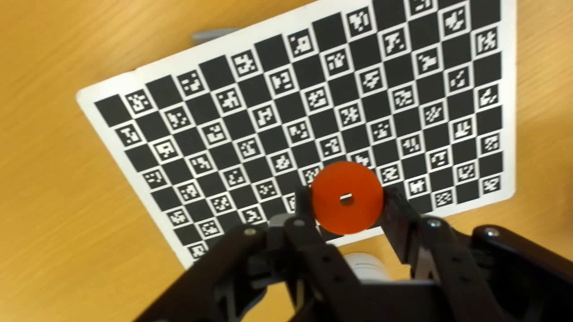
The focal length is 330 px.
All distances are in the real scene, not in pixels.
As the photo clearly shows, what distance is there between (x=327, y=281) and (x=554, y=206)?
1.025ft

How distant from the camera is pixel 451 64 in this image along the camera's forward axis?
23.0cm

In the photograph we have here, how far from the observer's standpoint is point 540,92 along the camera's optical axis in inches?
10.04

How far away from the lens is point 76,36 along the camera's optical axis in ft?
0.769

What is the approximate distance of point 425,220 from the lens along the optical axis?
0.127m

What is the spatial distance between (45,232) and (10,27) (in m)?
0.175

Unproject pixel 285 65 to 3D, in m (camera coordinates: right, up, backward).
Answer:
(-0.002, 0.068, -0.226)

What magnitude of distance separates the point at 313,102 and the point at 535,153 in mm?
196

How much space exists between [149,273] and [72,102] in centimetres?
17.2

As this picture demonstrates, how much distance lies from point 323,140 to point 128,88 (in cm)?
14.5

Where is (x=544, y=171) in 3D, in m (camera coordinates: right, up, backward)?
(0.221, -0.007, -0.283)

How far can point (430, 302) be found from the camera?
0.288ft

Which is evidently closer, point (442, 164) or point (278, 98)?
point (278, 98)

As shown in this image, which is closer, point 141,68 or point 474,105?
point 141,68

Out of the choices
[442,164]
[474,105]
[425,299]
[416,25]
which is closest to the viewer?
[425,299]

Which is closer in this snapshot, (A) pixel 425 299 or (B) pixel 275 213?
(A) pixel 425 299

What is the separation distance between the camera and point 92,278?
32.3cm

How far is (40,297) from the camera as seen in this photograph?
13.09 inches

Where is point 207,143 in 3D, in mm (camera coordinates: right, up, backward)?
(-61, 15, -250)

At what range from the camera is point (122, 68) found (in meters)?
0.244

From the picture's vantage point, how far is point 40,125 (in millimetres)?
261

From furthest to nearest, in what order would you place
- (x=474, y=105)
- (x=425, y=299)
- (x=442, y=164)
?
1. (x=442, y=164)
2. (x=474, y=105)
3. (x=425, y=299)

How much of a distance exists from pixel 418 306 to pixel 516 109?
241mm
